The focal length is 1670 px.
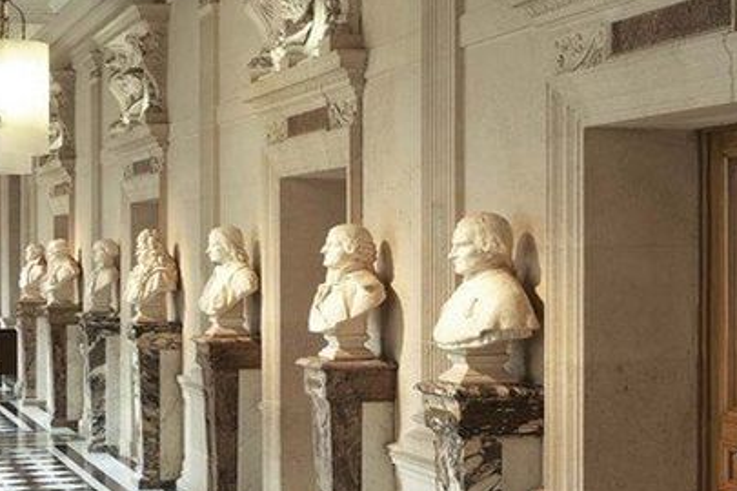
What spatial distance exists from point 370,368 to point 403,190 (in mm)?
952

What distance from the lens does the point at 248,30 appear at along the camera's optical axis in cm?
1165

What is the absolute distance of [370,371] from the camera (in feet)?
28.8

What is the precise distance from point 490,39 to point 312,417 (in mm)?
3371

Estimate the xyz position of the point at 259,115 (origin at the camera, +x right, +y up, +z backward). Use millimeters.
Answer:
(-732, 872, -11235)

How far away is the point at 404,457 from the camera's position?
8519 mm

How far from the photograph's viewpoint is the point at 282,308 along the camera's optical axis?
10.8 metres

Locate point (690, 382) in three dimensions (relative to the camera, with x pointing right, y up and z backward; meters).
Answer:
(1.30, -0.55, -6.76)

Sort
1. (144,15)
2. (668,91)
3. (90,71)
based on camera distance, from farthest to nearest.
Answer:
(90,71), (144,15), (668,91)

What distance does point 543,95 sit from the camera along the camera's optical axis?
7013 mm

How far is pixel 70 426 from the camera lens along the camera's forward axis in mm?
18269

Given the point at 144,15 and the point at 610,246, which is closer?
the point at 610,246

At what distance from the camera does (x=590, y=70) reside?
6546mm

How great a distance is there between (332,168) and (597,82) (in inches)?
139

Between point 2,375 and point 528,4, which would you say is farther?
point 2,375

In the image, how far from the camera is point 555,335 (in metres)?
6.82

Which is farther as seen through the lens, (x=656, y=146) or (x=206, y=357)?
(x=206, y=357)

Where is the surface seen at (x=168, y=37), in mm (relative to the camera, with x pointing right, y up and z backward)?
(-1693, 1762, -14178)

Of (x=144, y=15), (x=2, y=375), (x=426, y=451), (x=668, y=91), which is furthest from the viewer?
(x=2, y=375)

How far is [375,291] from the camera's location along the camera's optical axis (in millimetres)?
8748

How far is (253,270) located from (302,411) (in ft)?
4.19

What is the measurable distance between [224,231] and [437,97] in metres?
3.61

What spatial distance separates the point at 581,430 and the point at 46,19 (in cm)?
1278
